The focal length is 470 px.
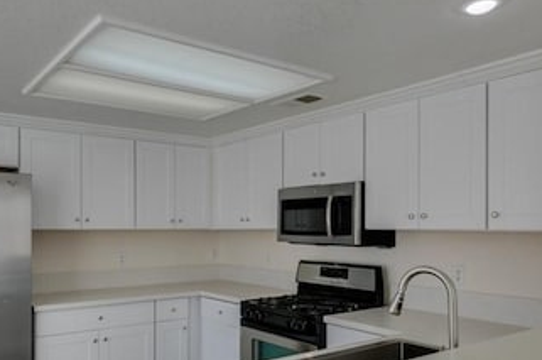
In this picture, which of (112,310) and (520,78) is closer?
(520,78)

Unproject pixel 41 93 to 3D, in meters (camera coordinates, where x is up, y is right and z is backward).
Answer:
(0.51, -1.39, -2.74)

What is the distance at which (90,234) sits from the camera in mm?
3936

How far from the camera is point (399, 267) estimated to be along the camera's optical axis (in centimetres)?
327

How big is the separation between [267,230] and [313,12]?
8.77ft

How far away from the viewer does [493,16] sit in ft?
6.49

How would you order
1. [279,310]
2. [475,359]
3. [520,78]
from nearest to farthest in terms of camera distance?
[475,359]
[520,78]
[279,310]

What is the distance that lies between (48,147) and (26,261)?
2.97ft

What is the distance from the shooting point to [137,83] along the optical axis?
101 inches

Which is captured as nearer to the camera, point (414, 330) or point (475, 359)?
point (475, 359)

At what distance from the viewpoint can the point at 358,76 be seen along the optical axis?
8.79 feet

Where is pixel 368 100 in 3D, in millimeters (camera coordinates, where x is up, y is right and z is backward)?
(488, 596, -3117)

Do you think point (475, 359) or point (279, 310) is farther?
point (279, 310)

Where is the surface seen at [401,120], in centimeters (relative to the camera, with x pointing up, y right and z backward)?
(34, 76, -298)

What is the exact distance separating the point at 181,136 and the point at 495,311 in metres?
2.73

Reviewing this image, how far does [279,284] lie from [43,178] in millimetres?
2121

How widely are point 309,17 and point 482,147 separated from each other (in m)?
1.27

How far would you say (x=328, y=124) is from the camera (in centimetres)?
340

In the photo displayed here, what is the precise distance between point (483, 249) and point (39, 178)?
3041 mm

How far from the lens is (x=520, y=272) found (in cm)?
276

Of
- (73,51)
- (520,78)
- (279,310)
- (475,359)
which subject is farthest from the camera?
(279,310)

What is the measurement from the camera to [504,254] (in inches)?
112

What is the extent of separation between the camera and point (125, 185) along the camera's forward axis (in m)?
3.81
